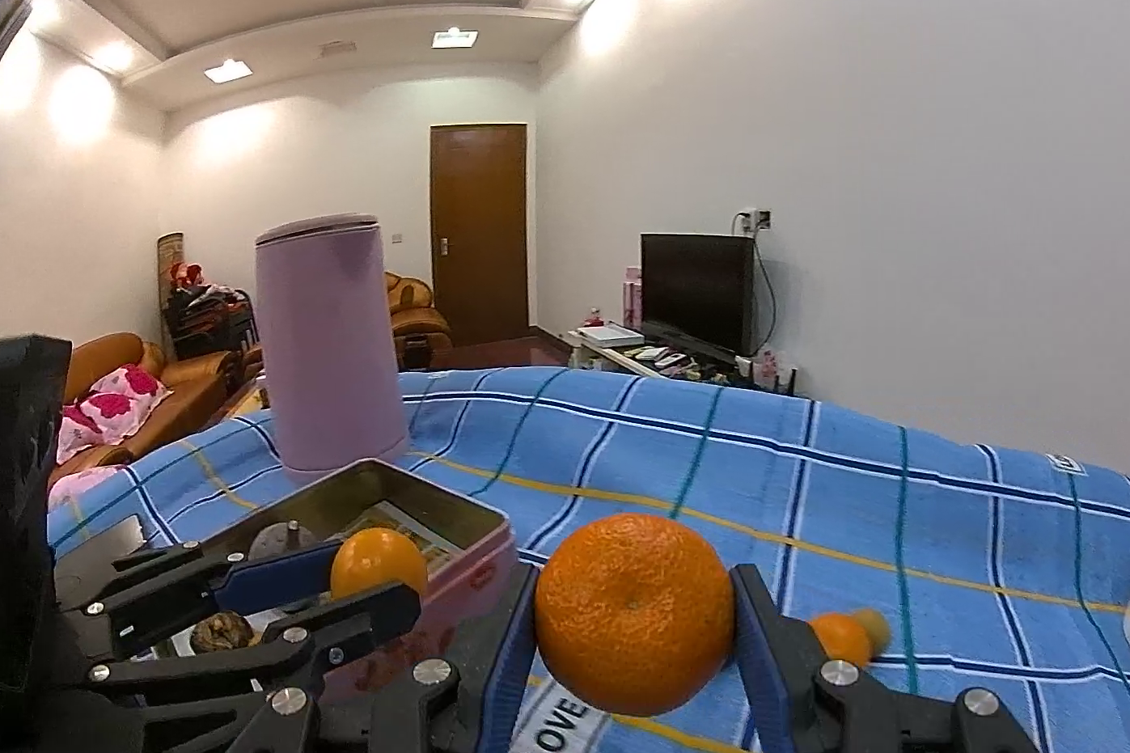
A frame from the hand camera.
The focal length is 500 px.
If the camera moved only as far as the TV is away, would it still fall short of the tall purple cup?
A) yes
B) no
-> B)
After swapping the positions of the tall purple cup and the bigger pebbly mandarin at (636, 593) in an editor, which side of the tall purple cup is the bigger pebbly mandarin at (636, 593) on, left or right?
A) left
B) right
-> A)
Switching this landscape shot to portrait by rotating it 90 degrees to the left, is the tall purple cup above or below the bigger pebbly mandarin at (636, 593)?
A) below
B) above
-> A)
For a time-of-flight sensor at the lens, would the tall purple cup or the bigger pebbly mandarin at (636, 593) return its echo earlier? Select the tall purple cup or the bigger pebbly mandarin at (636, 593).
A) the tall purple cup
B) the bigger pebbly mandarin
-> B)
